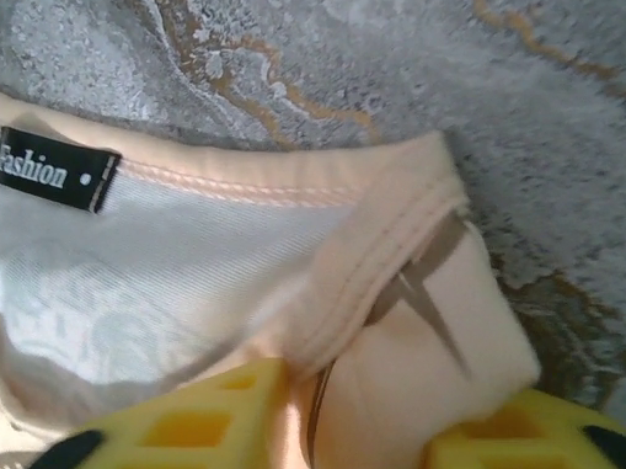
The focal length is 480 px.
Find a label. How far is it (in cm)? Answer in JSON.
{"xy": [67, 174], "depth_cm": 12.0}
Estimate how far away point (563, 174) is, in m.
0.073
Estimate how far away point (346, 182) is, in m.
0.088
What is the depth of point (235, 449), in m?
0.060
